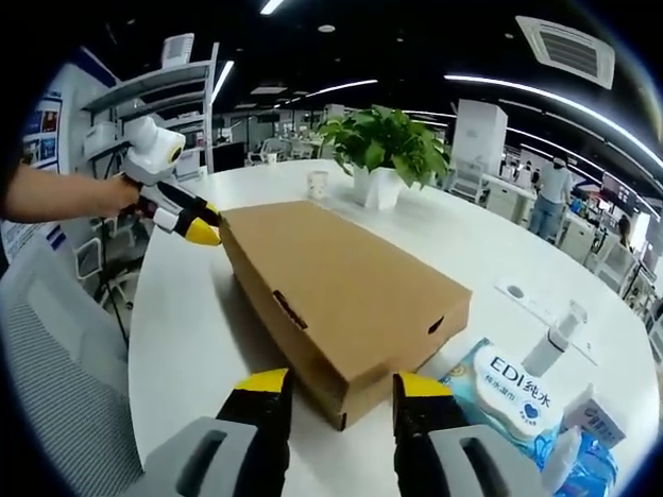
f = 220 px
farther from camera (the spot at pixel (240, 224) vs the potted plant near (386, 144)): the potted plant near (386, 144)
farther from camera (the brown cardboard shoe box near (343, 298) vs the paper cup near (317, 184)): the paper cup
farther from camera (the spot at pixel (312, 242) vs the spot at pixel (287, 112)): the spot at pixel (287, 112)
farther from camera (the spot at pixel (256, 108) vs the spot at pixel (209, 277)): the spot at pixel (256, 108)
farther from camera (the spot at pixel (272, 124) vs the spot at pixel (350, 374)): the spot at pixel (272, 124)
